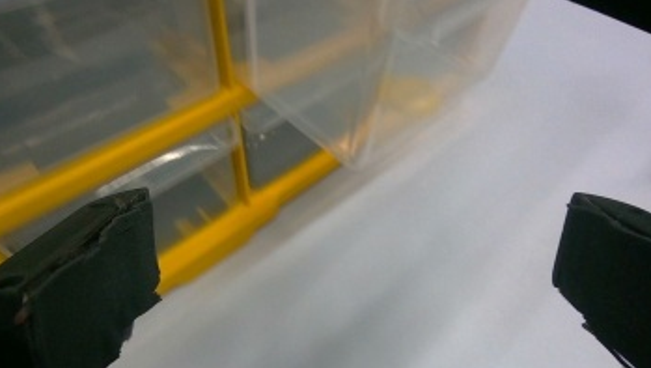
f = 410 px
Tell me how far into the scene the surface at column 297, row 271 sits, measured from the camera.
272 mm
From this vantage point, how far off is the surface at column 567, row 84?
429 mm
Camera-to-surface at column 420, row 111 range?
181 mm
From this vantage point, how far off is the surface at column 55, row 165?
159 mm
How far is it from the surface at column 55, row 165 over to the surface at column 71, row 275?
122 mm
